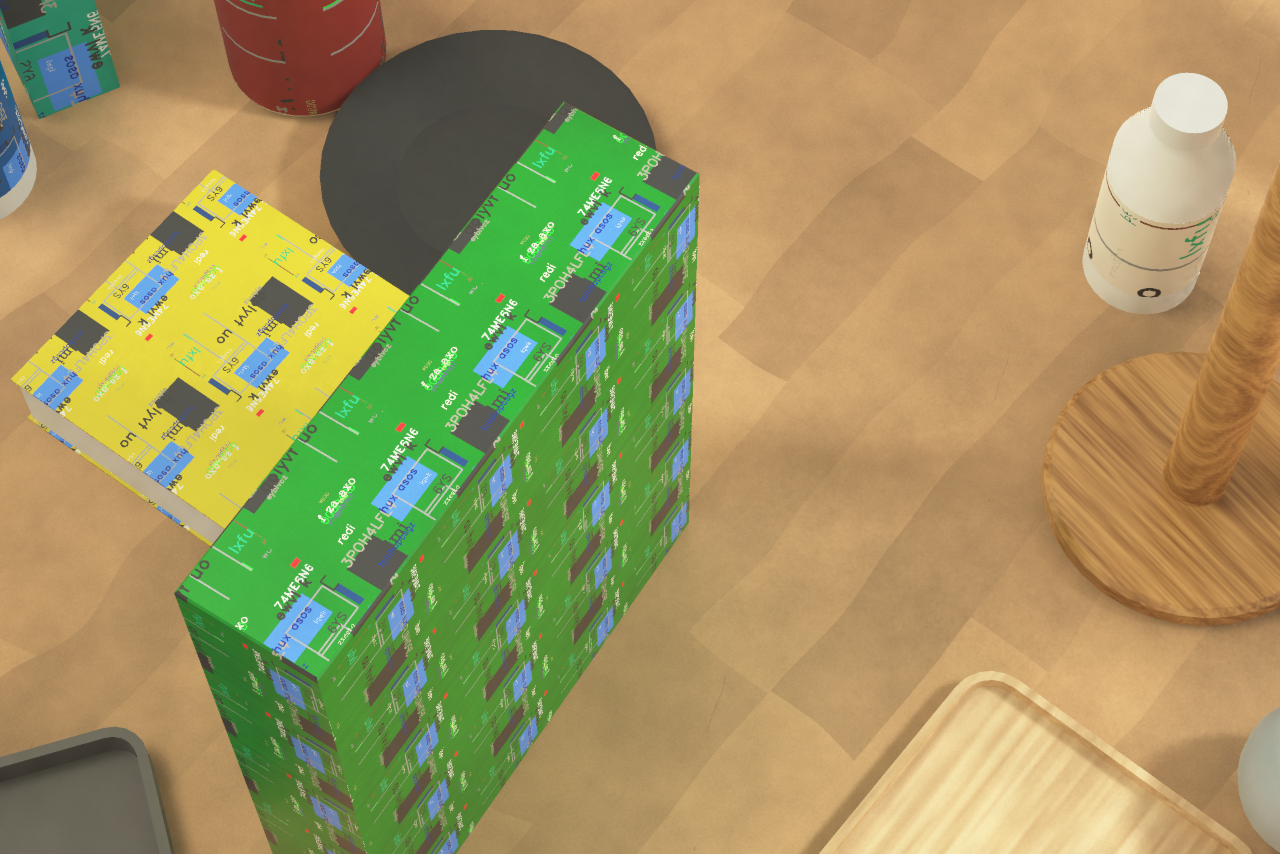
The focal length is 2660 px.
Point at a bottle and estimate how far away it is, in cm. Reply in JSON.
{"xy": [1161, 198], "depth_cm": 110.7}
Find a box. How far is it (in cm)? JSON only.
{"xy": [464, 509], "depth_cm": 85.5}
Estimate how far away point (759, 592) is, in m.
1.122
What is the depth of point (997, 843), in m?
1.066
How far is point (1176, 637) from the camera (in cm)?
111.2
